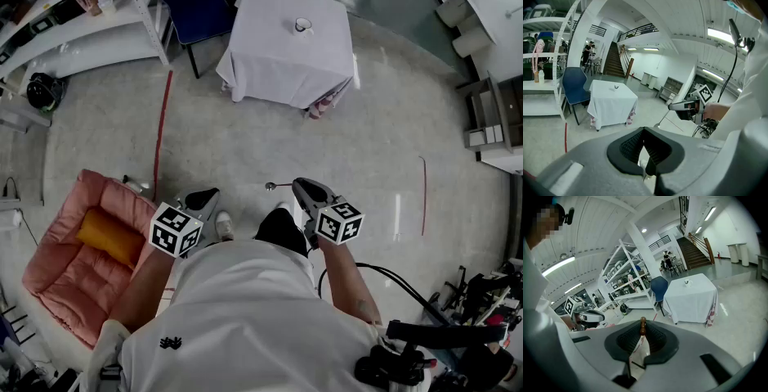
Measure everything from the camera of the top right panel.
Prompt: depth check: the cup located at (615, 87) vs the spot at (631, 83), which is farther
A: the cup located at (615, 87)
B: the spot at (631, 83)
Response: B

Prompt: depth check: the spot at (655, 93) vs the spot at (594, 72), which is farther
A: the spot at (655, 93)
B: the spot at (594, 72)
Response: A

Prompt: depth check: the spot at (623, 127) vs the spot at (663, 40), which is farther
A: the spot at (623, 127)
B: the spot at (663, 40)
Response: B

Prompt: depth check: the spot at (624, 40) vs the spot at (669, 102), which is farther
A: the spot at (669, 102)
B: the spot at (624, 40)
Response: B

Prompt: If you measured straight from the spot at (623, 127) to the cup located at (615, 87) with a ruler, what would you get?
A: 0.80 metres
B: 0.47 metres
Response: A

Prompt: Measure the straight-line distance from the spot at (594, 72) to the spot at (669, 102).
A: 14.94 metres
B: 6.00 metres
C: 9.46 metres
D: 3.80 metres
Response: D

